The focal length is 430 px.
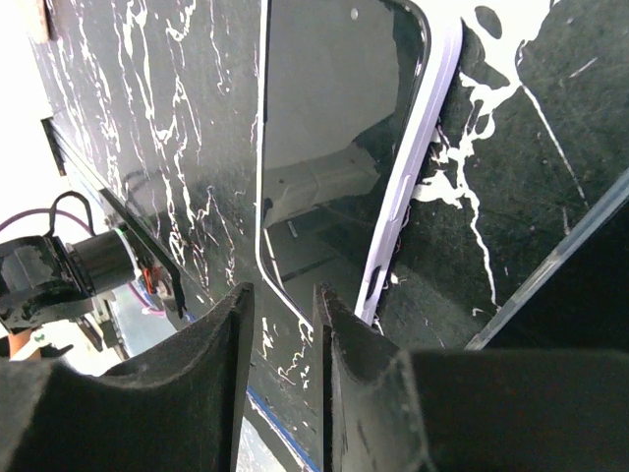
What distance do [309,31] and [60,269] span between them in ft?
1.208

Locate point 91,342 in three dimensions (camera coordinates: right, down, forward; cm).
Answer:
(-70.6, 33.8, 132.3)

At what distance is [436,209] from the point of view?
0.459 ft

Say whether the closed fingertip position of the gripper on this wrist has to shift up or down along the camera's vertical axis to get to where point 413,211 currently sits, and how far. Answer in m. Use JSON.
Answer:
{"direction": "up", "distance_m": 0.027}

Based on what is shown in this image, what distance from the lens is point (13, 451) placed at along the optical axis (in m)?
0.034

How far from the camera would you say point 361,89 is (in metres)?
0.141

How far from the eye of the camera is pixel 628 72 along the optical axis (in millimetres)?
90

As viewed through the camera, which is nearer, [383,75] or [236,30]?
[383,75]

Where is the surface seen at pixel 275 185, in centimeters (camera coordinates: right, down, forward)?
(-1.9, -2.5, 20.7)

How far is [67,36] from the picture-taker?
1.285 ft

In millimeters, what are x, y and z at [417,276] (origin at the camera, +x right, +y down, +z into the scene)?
(38, 15, 159)

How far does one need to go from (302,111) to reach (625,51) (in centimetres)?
10.8

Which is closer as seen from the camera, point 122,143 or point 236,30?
point 236,30

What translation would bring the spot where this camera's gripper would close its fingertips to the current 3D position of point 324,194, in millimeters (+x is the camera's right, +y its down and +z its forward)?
(16, -36, 28)

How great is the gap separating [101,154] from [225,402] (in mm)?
426

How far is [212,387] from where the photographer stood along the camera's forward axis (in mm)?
93

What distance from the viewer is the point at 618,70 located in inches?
3.56

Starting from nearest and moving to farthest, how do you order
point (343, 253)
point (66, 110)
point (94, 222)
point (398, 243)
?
1. point (398, 243)
2. point (343, 253)
3. point (66, 110)
4. point (94, 222)

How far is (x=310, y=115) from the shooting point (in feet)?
0.550

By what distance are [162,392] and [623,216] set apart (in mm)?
96

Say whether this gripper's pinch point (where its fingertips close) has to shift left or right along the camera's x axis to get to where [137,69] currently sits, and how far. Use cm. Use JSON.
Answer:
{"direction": "left", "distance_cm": 11.0}

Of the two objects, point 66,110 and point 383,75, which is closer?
point 383,75

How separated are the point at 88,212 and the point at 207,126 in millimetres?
351

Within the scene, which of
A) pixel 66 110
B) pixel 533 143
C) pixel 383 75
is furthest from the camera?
pixel 66 110

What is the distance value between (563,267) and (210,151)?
199 mm

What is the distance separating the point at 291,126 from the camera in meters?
0.180

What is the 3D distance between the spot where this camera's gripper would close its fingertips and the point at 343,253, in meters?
0.041
